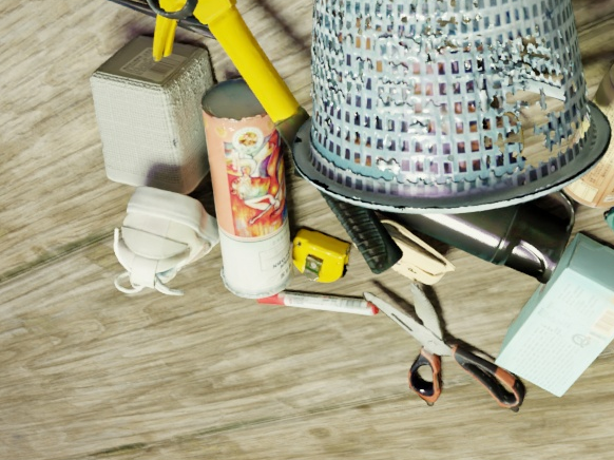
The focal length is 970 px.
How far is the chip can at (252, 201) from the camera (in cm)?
91.4
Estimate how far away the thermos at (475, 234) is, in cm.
85.3
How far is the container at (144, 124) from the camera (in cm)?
88.5
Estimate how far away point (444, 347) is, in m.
1.020
